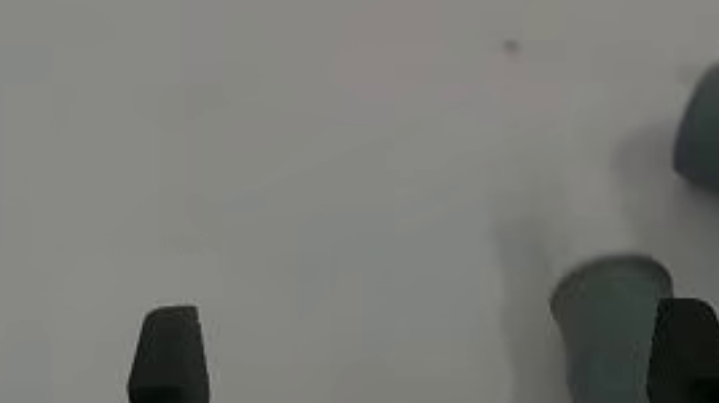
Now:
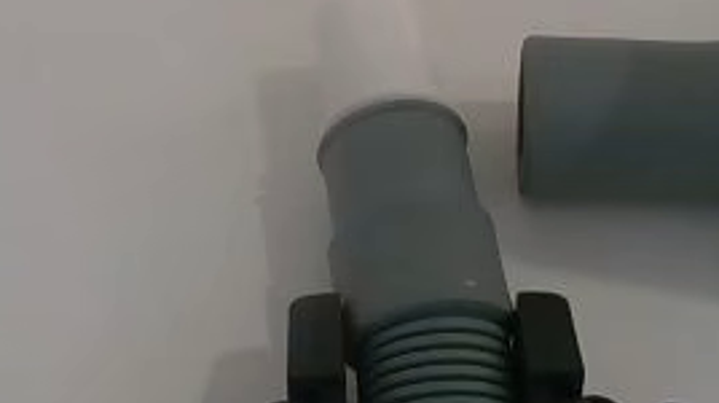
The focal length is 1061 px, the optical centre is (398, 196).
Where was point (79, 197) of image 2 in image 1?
[403, 291]
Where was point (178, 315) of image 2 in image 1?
[458, 374]
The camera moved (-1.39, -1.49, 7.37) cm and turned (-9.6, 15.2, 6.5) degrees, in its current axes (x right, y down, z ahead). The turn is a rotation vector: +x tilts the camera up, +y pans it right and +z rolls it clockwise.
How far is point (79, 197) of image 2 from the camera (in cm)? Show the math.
In image 1: (403, 291)
Lens distortion: small
With the camera's turn undone = (403, 291) rotated by (9.6, -15.2, -6.5) degrees = (116, 128)
Shift in y = 128 - 197 = -69 px
Pixels from centre = 128 - 196 = -68 px
Depth = (focal length * move down - pixels from centre * move ahead) / shift = (1061 * (-1.49) - (-68) * 7.37) / (-69) = (-1580.89 - (-501.16)) / (-69) = -1079.73 / (-69) = 15.6 cm
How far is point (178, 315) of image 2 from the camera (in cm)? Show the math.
In image 1: (458, 374)
Lens distortion: small
With the camera's turn undone = (458, 374) rotated by (9.6, -15.2, -6.5) degrees = (184, 204)
Shift in y = 204 - 315 = -111 px
Pixels from centre = 204 - 196 = 8 px
Depth = (focal length * move down - pixels from centre * move ahead) / shift = (1061 * (-1.49) - 8 * 7.37) / (-111) = (-1580.89 - 58.96) / (-111) = -1639.85 / (-111) = 14.8 cm
